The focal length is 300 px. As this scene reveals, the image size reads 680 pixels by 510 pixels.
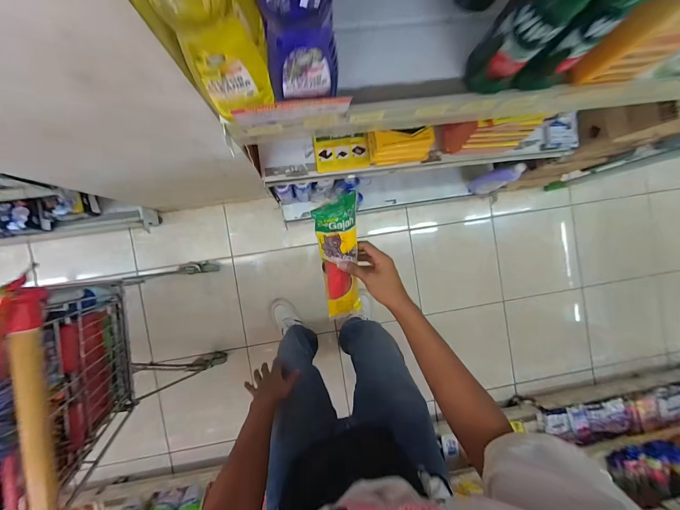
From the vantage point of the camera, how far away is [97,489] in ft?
3.808

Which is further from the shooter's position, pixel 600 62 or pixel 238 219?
pixel 238 219

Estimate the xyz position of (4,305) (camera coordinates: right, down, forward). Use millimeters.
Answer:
(-386, 58, 344)

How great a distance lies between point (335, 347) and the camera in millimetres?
1295

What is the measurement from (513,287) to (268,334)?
153.5cm

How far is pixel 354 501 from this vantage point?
428 millimetres

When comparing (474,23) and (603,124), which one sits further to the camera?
(603,124)

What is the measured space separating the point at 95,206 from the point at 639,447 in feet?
6.732

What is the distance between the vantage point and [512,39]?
37.2cm

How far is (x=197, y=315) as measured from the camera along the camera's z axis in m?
1.265

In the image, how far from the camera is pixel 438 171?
3.967ft

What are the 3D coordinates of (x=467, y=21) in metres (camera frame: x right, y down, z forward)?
(0.199, -0.362, 0.464)

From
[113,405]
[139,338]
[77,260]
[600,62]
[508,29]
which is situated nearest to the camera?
[508,29]

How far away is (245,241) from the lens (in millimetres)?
1291

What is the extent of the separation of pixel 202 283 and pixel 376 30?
1111 millimetres

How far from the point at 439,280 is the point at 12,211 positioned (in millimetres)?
1590

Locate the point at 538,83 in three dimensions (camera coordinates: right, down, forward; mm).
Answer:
(295, -255, 444)

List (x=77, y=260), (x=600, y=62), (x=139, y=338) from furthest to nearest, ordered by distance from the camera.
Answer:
(x=77, y=260)
(x=139, y=338)
(x=600, y=62)

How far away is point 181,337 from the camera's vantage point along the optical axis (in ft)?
4.073

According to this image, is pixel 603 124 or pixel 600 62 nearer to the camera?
pixel 600 62

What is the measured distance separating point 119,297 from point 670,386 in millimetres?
2042

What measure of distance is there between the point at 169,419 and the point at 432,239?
1.399 meters

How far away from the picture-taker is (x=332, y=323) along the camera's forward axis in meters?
1.319
